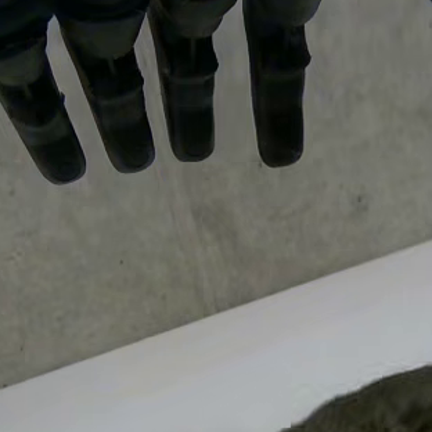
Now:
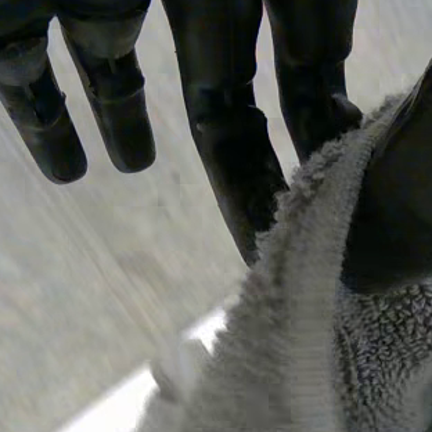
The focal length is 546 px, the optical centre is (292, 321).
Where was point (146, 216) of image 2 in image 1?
[238, 170]
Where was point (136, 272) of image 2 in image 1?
[208, 226]
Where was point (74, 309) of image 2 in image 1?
[132, 244]
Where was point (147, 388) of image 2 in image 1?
[173, 354]
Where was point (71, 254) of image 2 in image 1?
[148, 186]
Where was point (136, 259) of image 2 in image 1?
[213, 213]
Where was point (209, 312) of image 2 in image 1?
[270, 291]
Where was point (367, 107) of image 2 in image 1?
out of view
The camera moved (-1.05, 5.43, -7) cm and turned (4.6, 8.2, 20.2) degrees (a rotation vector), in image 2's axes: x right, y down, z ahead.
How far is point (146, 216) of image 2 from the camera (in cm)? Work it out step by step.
In image 1: (238, 170)
Lens distortion: small
With the camera's turn undone = (238, 170) rotated by (-4.6, -8.2, -20.2) degrees = (118, 253)
Disparity in y = 253 - 216 = 37 px
Pixels from centre = 253 - 321 = -68 px
Depth = (focal length * move down - pixels from centre * move ahead) / disparity = (546 * 5.43 - (-68) * (-7)) / 37 = (2964.78 - 476) / 37 = 2488.78 / 37 = 67.3 cm
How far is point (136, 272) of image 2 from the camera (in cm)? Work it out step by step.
In image 1: (208, 226)
Lens distortion: small
With the camera's turn undone = (208, 226) rotated by (-4.6, -8.2, -20.2) degrees = (107, 317)
Disparity in y = 317 - 272 = 45 px
Pixels from centre = 317 - 321 = -4 px
Depth = (focal length * move down - pixels from centre * move ahead) / disparity = (546 * 5.43 - (-4) * (-7)) / 45 = (2964.78 - 28) / 45 = 2936.78 / 45 = 65.3 cm
